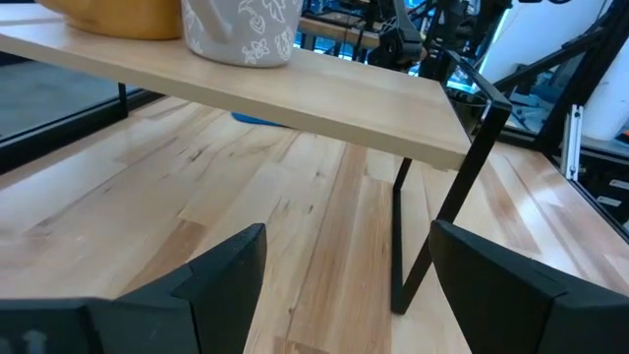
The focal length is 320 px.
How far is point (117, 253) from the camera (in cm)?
25.5
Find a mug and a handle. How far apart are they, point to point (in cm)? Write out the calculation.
Mug: at (239, 30), depth ≈ 22.7 cm
Handle: at (217, 26), depth ≈ 21.4 cm
Gap across the image ≈ 1.2 cm
Depth gap = 22.7 − 21.4 = 1.3 cm
Distance = √(gap across the image² + depth gap²) = √(1.2² + 1.3²) = 1.8 cm
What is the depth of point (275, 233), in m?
0.313
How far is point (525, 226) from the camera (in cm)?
41.1
